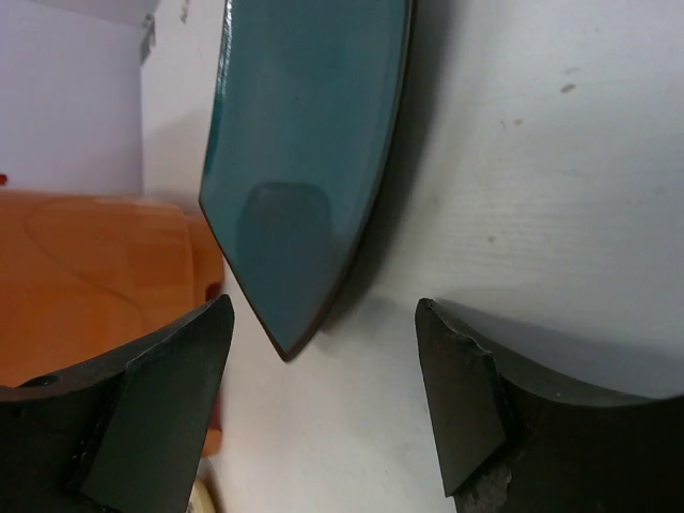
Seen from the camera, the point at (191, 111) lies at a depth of 39.9 cm.
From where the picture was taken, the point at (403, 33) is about 12.4 cm away.
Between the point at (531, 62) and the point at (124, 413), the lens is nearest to the point at (124, 413).
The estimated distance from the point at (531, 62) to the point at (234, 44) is 19.6 cm.
